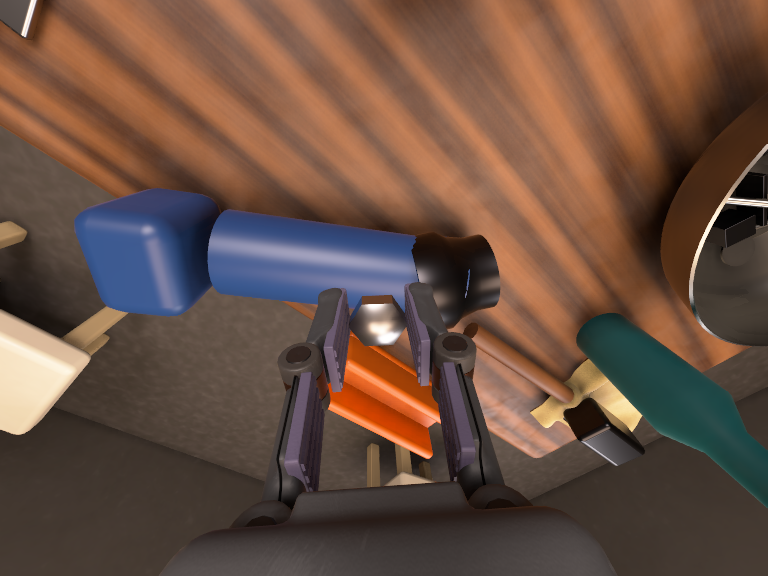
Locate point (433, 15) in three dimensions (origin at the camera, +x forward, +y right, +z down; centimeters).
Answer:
(22.5, 3.9, -21.3)

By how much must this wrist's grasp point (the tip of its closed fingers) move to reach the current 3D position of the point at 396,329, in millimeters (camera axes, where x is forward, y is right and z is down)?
(6, 9, 4)

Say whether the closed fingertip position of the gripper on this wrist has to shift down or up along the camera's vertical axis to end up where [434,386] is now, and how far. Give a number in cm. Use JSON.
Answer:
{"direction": "down", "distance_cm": 2.0}

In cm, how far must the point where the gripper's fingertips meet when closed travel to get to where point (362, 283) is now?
11.7

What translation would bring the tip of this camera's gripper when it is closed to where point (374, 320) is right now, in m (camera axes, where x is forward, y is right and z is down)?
(0.002, -0.001, -0.001)

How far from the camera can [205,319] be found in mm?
1255

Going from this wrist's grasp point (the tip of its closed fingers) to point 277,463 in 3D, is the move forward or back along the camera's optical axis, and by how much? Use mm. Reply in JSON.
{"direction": "back", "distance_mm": 65}

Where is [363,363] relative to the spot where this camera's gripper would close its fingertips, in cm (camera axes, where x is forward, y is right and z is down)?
(20.4, -2.1, 7.3)

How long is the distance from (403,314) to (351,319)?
0.03m

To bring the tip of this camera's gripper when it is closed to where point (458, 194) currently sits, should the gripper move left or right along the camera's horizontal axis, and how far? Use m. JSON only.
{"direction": "right", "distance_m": 0.080}

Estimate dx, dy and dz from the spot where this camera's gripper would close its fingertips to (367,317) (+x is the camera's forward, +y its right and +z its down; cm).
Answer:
(0.2, -0.5, -0.2)

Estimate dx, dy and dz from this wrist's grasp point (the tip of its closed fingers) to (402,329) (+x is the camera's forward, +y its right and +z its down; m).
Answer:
(0.010, 0.012, 0.004)

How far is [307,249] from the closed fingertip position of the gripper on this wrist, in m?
0.13

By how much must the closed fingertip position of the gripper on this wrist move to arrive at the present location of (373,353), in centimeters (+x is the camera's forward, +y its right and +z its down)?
(23.4, -1.0, 6.8)

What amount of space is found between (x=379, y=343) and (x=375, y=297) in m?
0.02

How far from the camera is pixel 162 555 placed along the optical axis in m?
1.40

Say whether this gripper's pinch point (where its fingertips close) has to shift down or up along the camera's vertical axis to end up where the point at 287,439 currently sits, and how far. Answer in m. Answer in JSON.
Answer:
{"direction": "down", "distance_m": 0.023}

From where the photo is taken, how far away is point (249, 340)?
1.32 m

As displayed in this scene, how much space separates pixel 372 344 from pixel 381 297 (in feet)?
0.08

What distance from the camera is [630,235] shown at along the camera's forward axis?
1.074ft
